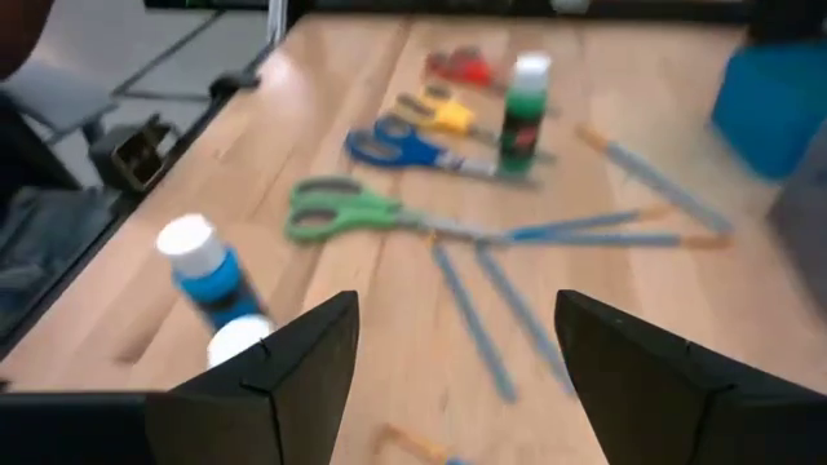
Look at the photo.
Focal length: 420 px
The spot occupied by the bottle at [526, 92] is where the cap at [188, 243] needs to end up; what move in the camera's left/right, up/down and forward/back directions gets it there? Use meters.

0.202 right, 0.118 up, 0.124 forward

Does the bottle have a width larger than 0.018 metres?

yes

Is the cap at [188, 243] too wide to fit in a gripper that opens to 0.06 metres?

no

